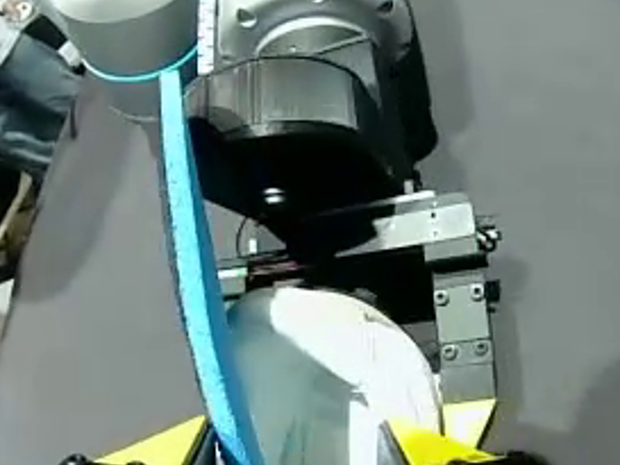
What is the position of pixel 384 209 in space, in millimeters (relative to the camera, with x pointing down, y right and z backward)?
(-9, 28, -180)

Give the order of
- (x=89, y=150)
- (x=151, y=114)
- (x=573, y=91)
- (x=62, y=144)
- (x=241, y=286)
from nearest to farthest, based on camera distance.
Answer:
(x=241, y=286) → (x=573, y=91) → (x=151, y=114) → (x=89, y=150) → (x=62, y=144)

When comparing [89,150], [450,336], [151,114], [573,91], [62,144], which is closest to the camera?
[450,336]

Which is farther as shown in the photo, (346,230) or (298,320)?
(346,230)

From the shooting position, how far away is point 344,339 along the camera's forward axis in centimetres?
13.8

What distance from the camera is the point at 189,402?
10.71 inches

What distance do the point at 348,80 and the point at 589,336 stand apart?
0.159m

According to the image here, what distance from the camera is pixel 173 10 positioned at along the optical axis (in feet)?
0.821

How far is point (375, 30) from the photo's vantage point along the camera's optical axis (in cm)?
20.3

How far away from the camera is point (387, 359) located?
138 mm

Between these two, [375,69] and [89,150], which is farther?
[89,150]

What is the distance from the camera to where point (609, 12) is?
0.276m

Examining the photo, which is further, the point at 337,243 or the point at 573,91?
the point at 573,91

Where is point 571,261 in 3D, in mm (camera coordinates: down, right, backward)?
(14, 131, -216)

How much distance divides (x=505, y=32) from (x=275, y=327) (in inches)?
11.30

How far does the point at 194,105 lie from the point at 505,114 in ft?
0.681

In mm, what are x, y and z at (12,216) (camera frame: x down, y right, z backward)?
(-69, -1120, -1571)

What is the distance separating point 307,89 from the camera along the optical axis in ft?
0.466

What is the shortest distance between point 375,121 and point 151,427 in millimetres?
233

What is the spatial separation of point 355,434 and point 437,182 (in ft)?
0.605

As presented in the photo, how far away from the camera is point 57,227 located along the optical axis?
17.21 inches

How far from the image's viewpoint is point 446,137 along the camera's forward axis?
0.942ft

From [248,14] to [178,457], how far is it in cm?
18.0
